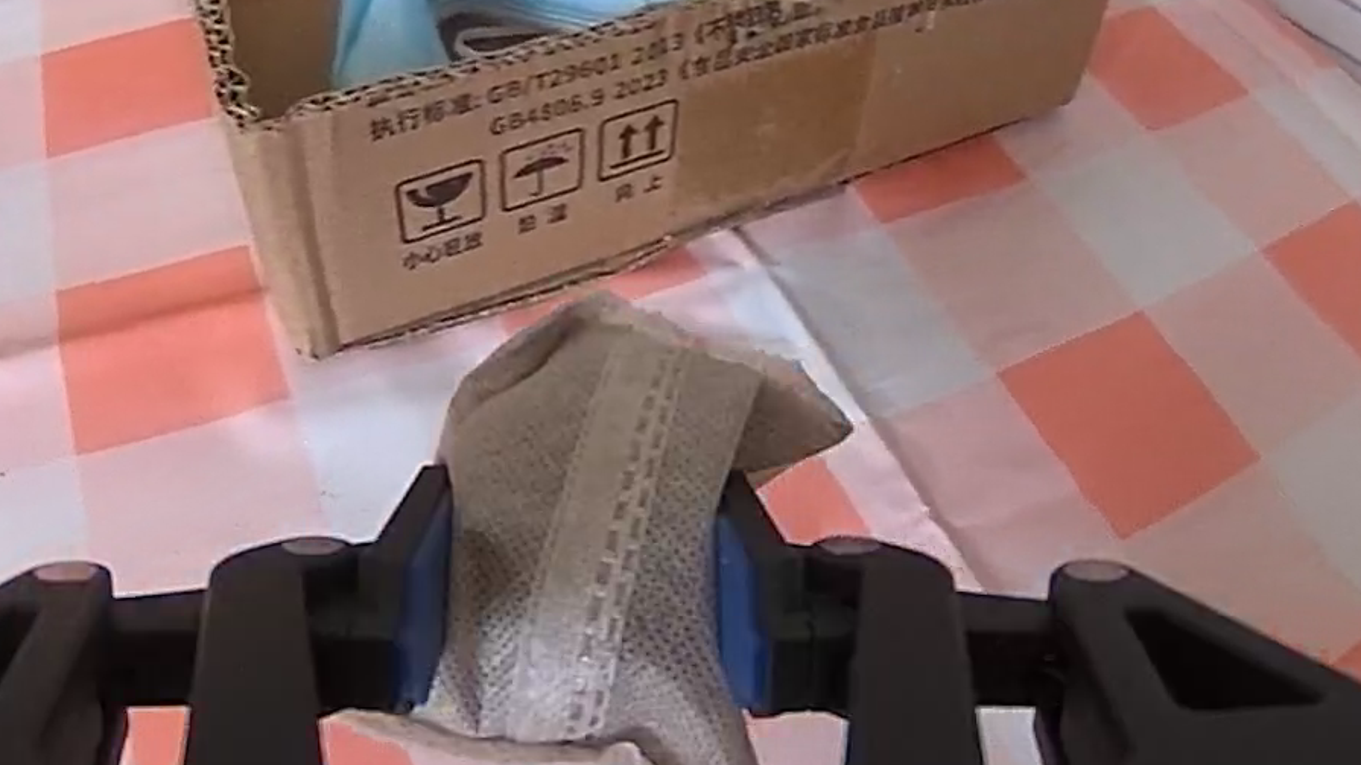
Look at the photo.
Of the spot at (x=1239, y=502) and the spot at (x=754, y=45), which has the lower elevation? It's the spot at (x=1239, y=502).
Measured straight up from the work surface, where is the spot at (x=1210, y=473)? Its height is 0.0 inches.
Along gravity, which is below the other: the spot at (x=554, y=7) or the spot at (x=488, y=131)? It's the spot at (x=554, y=7).
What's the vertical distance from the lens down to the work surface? The camera is at 8.4 inches.
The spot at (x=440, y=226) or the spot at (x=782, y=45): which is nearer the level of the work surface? It's the spot at (x=440, y=226).
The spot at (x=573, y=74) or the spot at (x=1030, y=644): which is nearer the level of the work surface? The spot at (x=573, y=74) is lower.
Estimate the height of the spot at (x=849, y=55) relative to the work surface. Its height is 2.0 inches.
